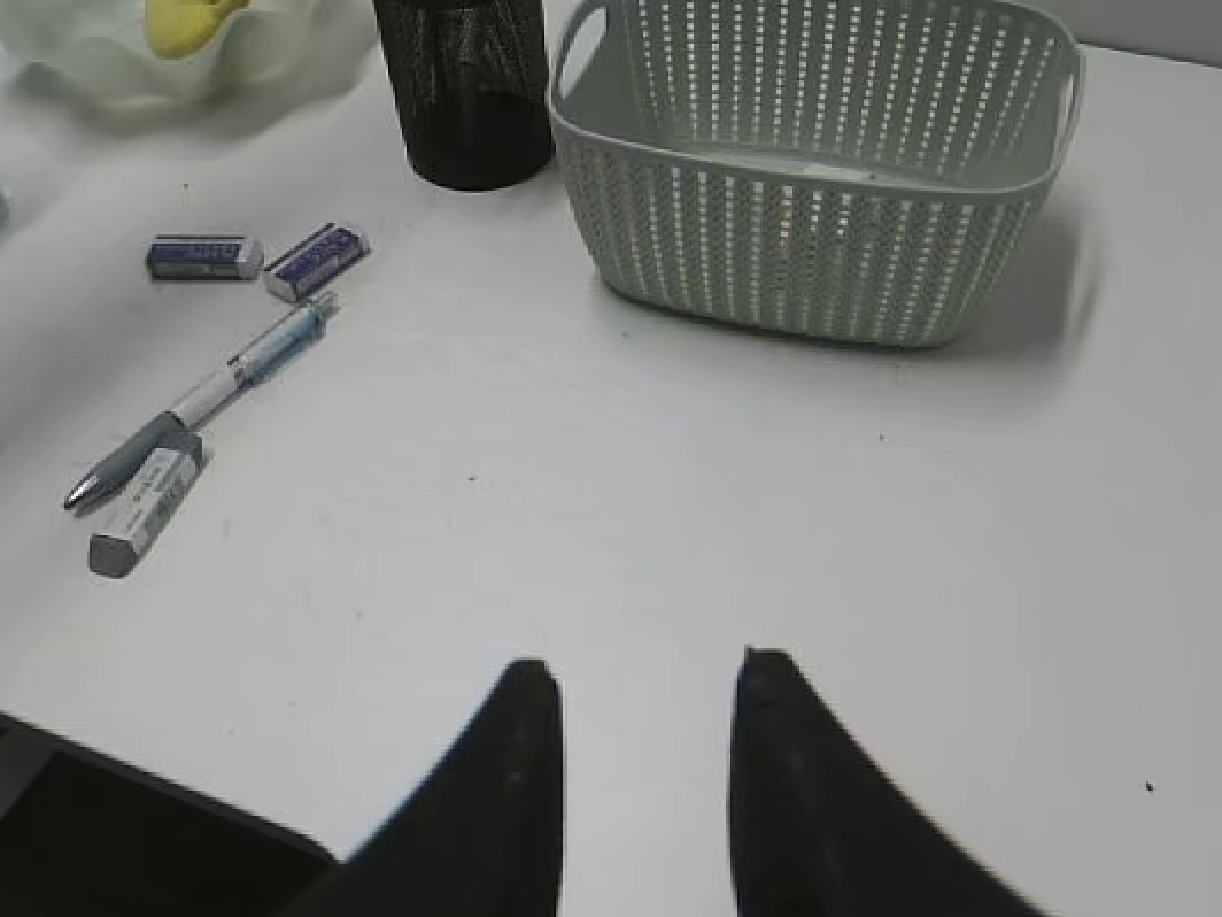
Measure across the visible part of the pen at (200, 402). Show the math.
Physical span ≈ 14.3 cm
Opposite edges: (64, 505), (336, 301)
Apparent span = √((336 - 64)² + (505 - 301)²) = 340 px
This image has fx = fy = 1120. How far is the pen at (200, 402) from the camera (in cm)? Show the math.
Distance = focal length · physical span / apparent span = 1120 · 14.3 / 340 = 47.1 cm
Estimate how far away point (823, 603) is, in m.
0.401
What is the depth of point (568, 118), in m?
0.466
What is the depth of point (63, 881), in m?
1.029
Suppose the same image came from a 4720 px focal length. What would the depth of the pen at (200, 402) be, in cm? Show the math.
Distance = focal length · physical span / apparent span = 4720 · 14.3 / 340 = 198.5 cm
